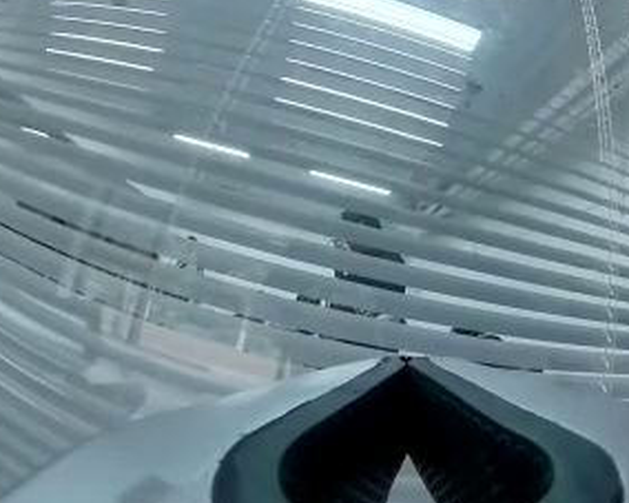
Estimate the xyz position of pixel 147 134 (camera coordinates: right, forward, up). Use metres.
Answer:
(-0.134, 0.250, 0.087)

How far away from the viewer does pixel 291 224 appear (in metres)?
0.241

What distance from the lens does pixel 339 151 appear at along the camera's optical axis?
248 millimetres

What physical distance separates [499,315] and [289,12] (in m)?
0.324

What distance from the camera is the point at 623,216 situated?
9.74 inches

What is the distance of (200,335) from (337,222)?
0.122m

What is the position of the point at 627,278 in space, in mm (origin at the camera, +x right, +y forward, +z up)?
(297, 237, -39)

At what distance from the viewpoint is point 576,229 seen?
245 mm

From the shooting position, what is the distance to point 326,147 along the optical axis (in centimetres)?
24.9

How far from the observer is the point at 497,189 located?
24.5 cm

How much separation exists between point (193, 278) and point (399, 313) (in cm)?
14.4

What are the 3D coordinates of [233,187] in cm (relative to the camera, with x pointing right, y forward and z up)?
(-5.9, 24.3, 4.5)

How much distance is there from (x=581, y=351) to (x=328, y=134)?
0.283 meters

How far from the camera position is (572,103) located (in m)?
0.259

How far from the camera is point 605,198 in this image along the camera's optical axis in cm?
24.9

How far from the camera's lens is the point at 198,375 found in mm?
227

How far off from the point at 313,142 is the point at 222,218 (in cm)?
8.7

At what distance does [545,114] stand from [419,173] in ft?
0.524
